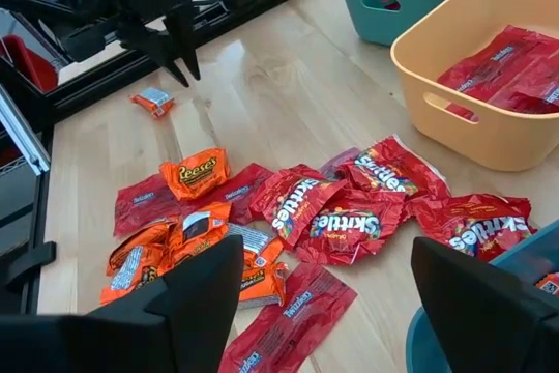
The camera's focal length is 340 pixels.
Q1. Taking x to grow rightward, would the offset dx = x_object - x_centre for the candy near x=192, y=176 be positive or negative?
[A] positive [B] negative
A1. [B]

Q2. If the red packet near x=280, y=340 were packed so it is in the same image column as the candy near x=192, y=176, would that mean pushing it left?
[A] no [B] yes
A2. [B]

